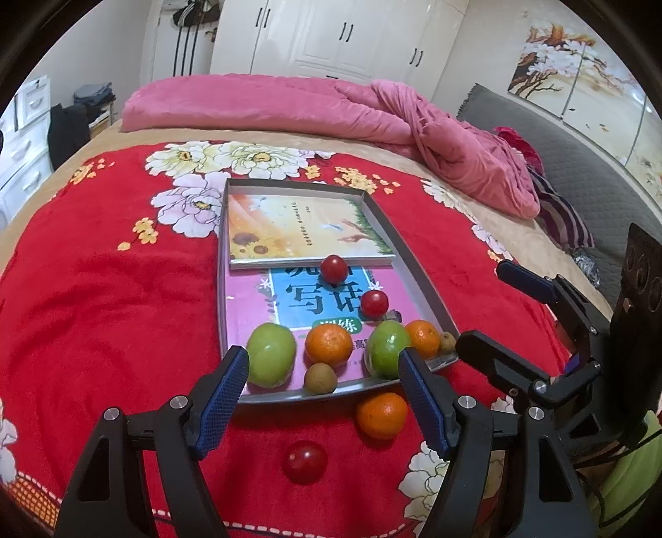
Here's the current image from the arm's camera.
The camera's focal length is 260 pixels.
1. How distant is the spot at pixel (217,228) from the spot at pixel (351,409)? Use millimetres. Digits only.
253
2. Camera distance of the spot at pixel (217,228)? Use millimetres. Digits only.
292
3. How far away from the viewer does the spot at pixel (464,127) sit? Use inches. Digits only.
29.2
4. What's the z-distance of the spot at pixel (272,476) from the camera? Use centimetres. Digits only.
14.3
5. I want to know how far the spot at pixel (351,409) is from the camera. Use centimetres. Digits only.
19.5
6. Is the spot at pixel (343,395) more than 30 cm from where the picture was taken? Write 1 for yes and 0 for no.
0
